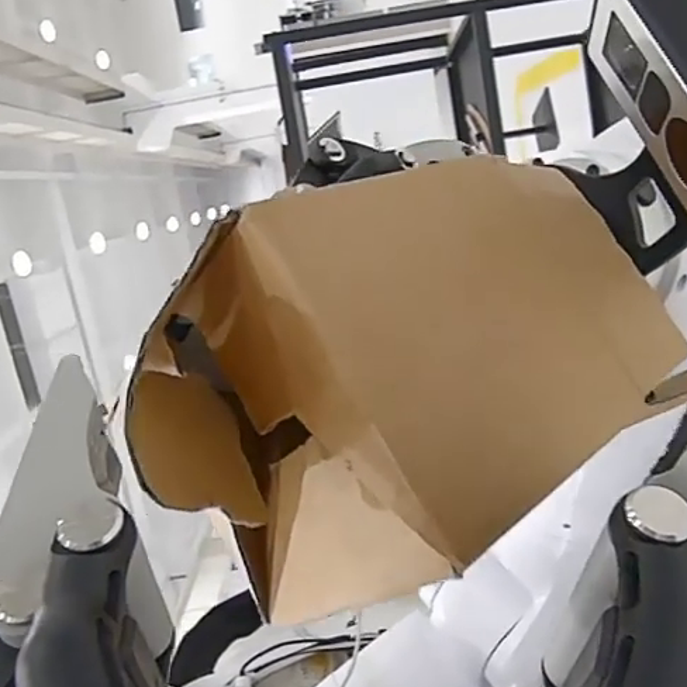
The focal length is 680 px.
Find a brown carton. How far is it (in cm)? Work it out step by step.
Position in the image: (377, 369)
Endpoints: (255, 204), (509, 527)
Apparent size = √((509 − 255)² + (527 − 204)²) = 411 px
Actual size ≈ 8.2 cm
Depth = focal length × actual size ÷ apparent size = 680 × 8.2 ÷ 411 = 13.6 cm
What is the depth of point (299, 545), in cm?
15.7
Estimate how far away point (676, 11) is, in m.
0.143
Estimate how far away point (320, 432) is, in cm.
14.0
